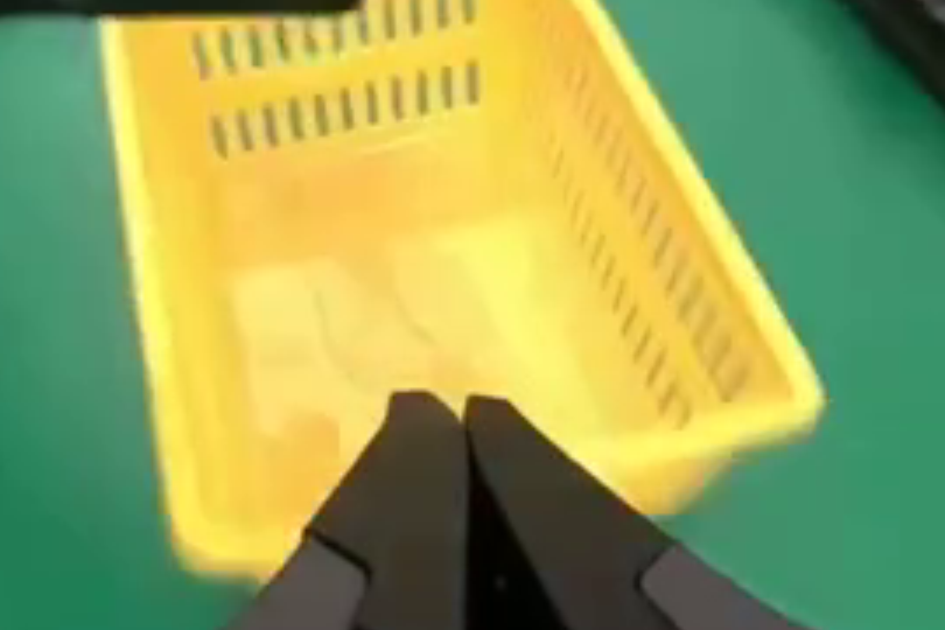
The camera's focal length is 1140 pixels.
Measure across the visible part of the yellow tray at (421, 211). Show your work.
True size ≈ 11.5 cm
Edges: (134, 286), (708, 194)
Size in pixels = √((708 − 134)² + (286 − 194)²) = 581 px
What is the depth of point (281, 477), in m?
0.25
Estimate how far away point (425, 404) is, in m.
0.10
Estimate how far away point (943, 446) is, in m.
0.25
